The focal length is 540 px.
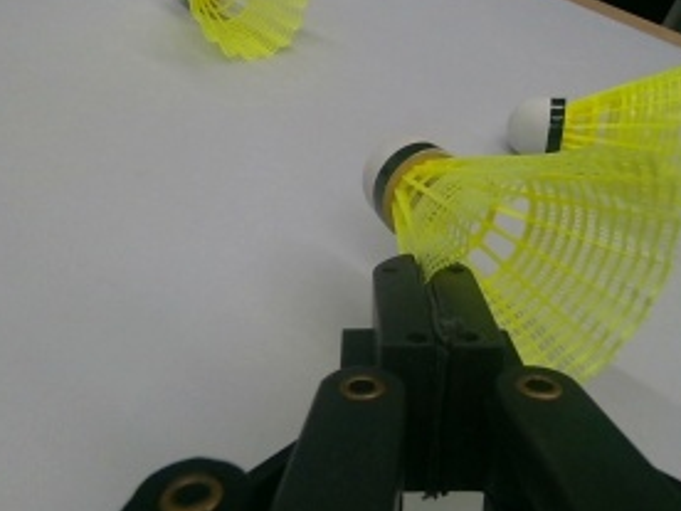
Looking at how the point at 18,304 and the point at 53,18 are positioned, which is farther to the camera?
the point at 53,18

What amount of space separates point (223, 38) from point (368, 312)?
0.18m

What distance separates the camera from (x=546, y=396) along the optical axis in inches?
2.69

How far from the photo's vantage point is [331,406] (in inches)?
2.70

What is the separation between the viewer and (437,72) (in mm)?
294

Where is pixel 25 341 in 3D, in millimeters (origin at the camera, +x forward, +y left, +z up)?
(153, 87, -24)

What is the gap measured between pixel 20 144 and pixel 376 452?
0.20 meters

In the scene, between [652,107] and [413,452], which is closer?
[413,452]

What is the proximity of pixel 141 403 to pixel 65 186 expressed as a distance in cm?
9.5

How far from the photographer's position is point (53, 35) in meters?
0.27

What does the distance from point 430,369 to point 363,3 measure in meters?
0.32

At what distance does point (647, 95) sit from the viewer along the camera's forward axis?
0.21 m

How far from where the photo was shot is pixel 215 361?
155 mm

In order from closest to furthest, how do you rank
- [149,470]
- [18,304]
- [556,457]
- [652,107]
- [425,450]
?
[556,457], [425,450], [149,470], [18,304], [652,107]

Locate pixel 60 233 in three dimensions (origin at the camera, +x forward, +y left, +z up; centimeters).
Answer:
(18.2, 9.2, 0.7)

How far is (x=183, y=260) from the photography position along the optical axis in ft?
0.59

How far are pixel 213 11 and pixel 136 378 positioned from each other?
20.9 centimetres

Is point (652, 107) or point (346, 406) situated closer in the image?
point (346, 406)

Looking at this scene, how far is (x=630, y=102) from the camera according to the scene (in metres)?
0.22

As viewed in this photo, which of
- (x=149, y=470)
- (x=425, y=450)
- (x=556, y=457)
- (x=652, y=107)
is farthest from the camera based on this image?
(x=652, y=107)

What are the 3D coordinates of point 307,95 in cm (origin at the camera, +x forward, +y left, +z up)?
(26.0, 1.6, 7.7)

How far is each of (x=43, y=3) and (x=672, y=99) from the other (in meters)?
0.30

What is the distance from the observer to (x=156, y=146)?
21.9 centimetres
